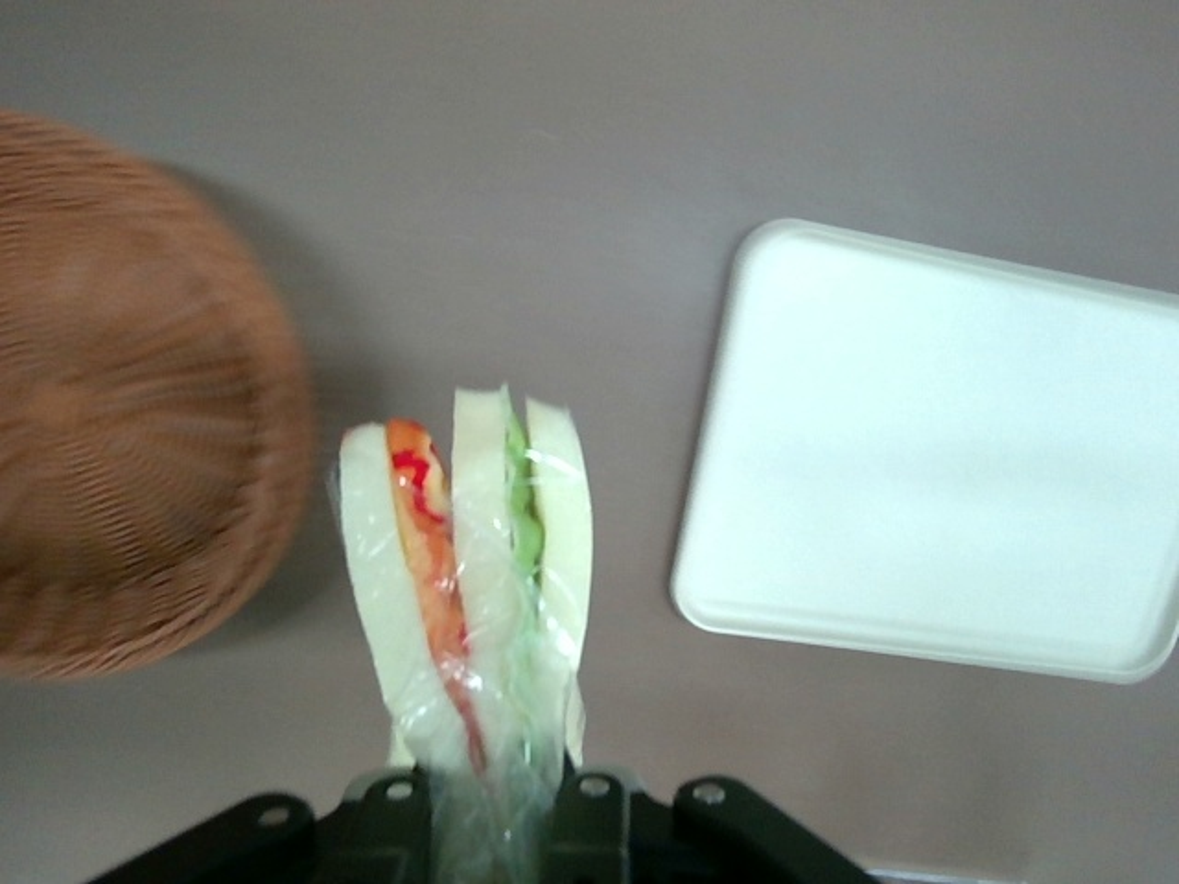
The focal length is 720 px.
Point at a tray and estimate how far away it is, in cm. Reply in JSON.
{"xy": [929, 452], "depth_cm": 47.0}
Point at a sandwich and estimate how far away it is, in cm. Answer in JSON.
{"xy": [470, 592], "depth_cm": 13.2}
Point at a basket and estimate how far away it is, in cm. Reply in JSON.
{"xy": [129, 398], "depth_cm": 40.0}
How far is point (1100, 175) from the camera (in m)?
0.445
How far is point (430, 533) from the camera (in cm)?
13.9
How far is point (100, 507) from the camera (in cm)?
41.0
